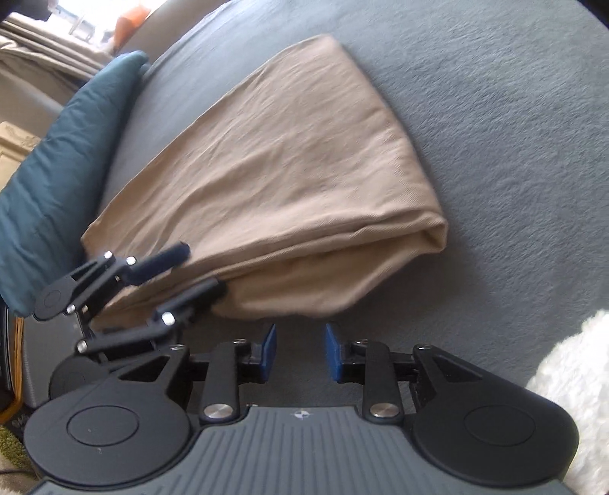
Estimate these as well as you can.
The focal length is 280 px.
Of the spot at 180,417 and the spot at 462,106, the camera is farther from the spot at 462,106.
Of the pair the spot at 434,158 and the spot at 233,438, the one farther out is the spot at 434,158.
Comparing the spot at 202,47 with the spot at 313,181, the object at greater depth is the spot at 202,47.
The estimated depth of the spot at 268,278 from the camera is 18 cm.
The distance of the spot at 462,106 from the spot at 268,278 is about 19 cm.
